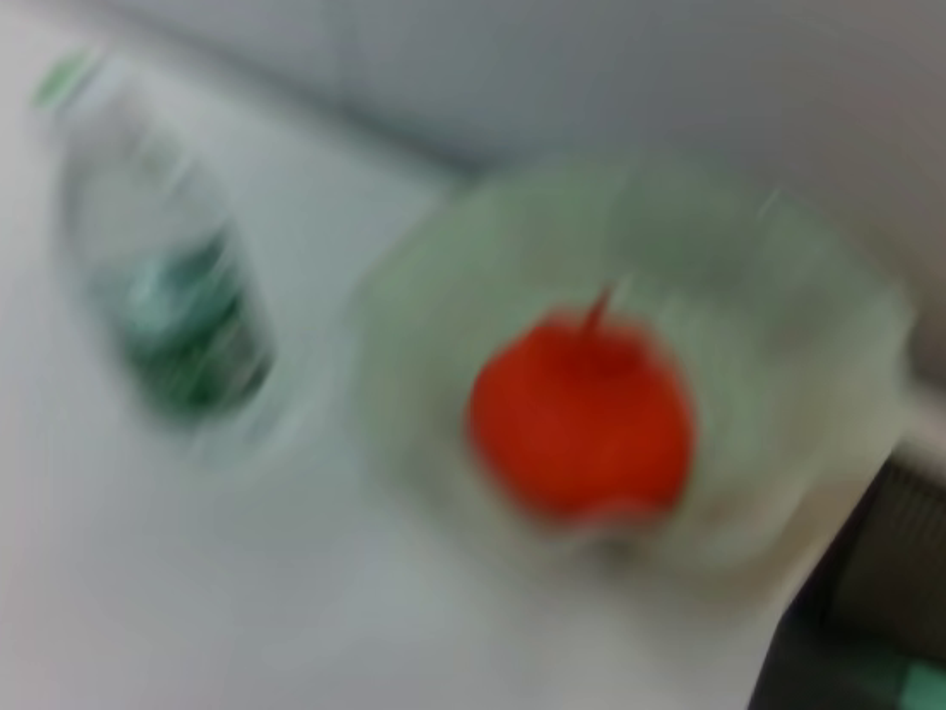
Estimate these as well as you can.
Input: Grasp planning: width of the orange?
A) 3 cm
B) 8 cm
C) 5 cm
D) 12 cm
Output: B)
Input: The pale green plate — depth?
A) 21 cm
B) 44 cm
Output: B)
Input: How far is the tabletop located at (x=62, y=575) away from the pale green plate located at (x=796, y=319)?
A) 31 cm
B) 18 cm
Output: A)
Input: For this image, determine the depth of the tabletop.
A) 60 cm
B) 40 cm
Output: B)
